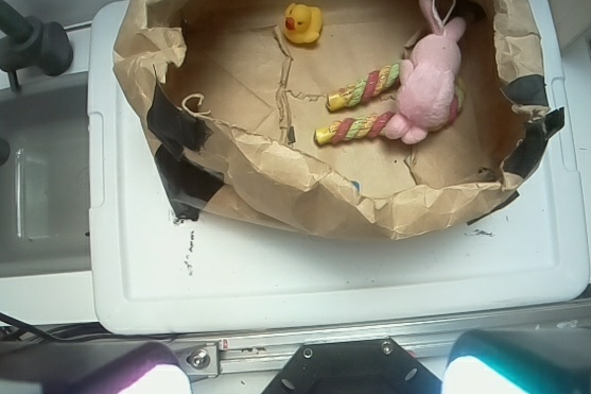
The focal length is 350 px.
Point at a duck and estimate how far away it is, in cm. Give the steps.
Location: (301, 24)
Edge pixels: (298, 45), (306, 4)
Apparent size = √((306 − 298)² + (45 − 4)²) = 42 px
Actual size ≈ 3.5 cm
Distance = focal length × actual size / apparent size = 350 × 3.5 / 42 = 29.2 cm
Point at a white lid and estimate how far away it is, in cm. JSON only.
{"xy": [334, 267], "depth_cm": 28.8}
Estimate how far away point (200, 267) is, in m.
0.292
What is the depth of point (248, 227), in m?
0.292
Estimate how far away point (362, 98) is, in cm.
29.1
